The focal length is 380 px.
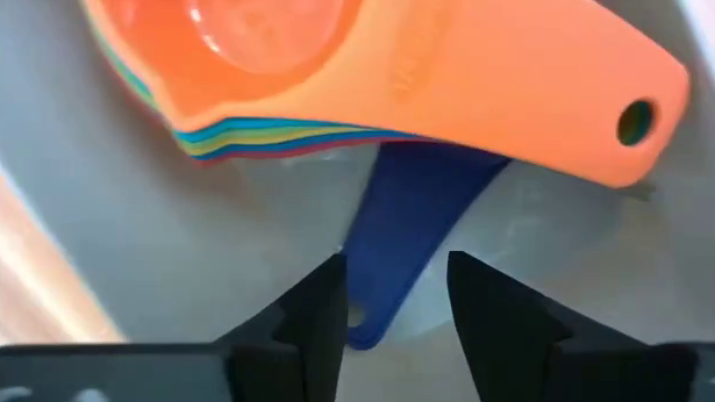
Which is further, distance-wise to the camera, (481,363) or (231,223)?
(231,223)

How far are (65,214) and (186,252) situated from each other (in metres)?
0.060

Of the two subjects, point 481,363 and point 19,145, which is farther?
point 19,145

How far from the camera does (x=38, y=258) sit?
0.587 ft

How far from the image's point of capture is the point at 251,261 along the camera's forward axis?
0.163 m

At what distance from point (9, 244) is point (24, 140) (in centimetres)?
5.3

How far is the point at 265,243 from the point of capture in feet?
0.525

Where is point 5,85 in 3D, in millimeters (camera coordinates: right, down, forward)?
(-151, -50, 162)

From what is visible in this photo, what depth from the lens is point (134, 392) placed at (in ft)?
0.119

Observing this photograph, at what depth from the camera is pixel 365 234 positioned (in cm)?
14.6

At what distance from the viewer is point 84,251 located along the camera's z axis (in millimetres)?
174

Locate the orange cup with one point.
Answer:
(370, 60)

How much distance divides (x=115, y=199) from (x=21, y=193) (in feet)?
0.157

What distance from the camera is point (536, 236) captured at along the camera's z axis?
0.143m

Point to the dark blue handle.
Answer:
[410,228]

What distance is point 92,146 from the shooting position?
16.2cm

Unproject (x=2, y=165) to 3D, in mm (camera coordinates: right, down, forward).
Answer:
(-161, -16, 171)

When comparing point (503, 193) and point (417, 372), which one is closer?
point (503, 193)

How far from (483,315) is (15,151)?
0.206 metres
